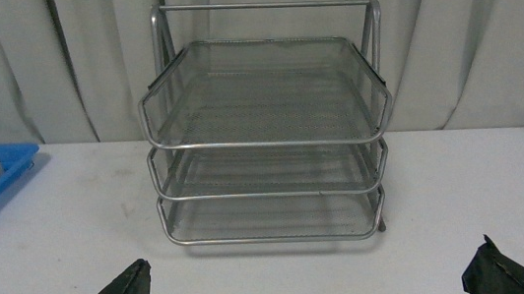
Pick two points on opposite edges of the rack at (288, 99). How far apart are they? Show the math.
True size ≈ 24.6 cm
Opposite edges: (142, 126), (388, 118)
Size in the image = √((388 - 142)² + (126 - 118)²) = 246 px
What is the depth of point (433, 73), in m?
0.671
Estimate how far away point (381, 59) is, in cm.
67.3
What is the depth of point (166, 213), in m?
0.471
